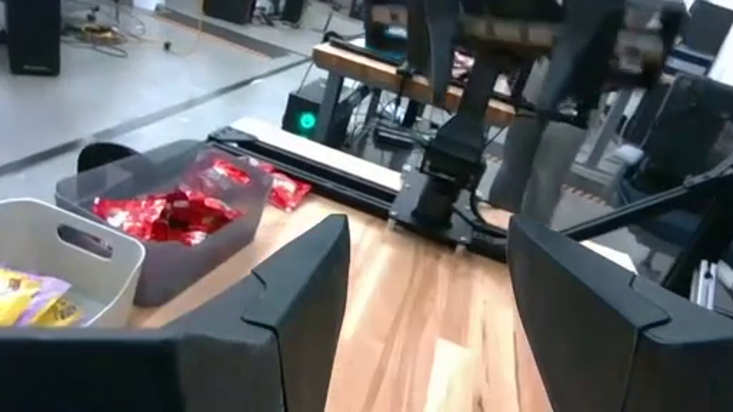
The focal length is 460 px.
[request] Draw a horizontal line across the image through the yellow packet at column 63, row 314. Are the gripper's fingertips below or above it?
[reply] above
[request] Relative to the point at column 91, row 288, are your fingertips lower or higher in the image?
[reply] higher
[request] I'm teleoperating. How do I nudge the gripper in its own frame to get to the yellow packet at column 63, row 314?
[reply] 28.5cm to the left, 19.7cm down, 21.8cm forward
